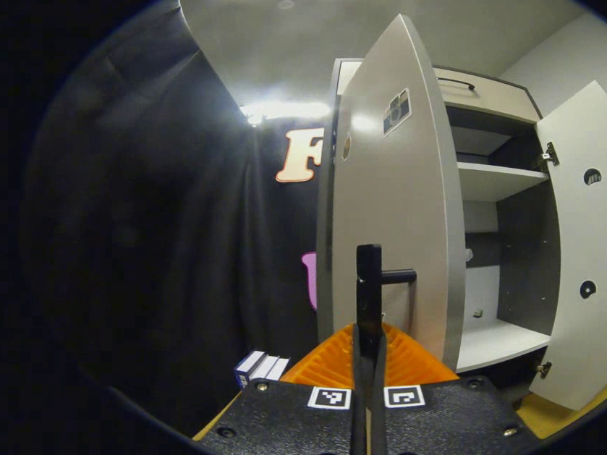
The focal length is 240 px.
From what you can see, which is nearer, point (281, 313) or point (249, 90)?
point (281, 313)

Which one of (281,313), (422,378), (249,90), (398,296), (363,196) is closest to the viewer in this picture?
(422,378)

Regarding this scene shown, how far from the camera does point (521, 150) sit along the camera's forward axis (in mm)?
351

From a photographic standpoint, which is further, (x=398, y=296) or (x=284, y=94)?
(x=284, y=94)

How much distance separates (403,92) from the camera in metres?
0.149

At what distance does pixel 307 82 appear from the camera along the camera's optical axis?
1686 mm

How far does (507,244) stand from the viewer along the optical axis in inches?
18.75

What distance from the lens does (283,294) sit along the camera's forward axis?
0.837 m

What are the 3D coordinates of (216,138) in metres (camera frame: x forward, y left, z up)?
(0.771, 0.346, 0.362)

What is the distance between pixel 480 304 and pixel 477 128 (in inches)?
23.35

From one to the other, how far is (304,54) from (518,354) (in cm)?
216.1

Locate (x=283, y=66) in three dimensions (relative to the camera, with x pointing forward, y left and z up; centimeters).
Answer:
(148.1, 27.7, 147.1)

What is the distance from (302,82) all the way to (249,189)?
57.43 inches

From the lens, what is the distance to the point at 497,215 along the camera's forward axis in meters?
0.532

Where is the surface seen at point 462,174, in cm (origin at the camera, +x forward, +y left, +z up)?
(35.8, -30.1, 11.8)

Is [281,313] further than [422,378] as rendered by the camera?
Yes

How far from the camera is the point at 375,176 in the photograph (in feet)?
0.649

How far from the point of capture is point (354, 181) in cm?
25.4

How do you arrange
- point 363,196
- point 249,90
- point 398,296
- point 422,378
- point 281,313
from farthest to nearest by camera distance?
point 249,90
point 281,313
point 363,196
point 398,296
point 422,378

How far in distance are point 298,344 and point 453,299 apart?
83.5 centimetres

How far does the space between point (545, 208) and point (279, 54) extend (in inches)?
77.40

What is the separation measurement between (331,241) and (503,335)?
535mm

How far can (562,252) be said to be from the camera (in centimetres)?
23.4
